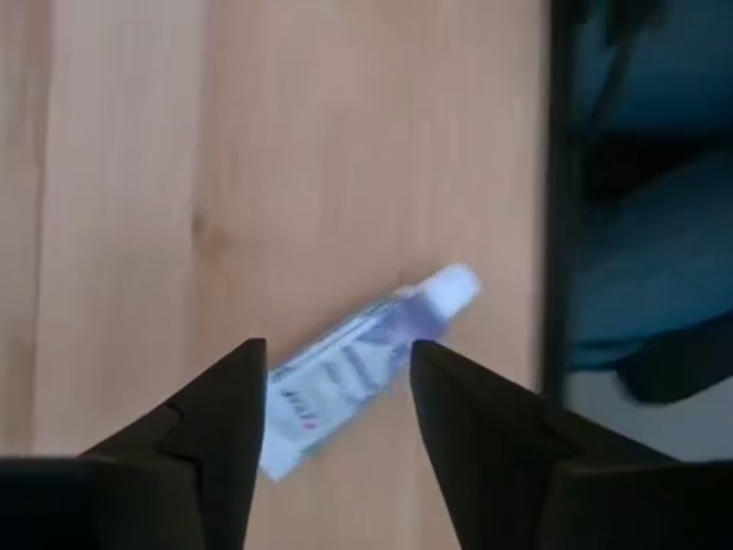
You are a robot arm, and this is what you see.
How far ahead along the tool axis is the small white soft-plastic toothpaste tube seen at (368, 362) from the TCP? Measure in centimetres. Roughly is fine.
6

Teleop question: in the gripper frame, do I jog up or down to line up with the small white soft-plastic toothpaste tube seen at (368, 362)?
down

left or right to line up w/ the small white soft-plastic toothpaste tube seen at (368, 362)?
right

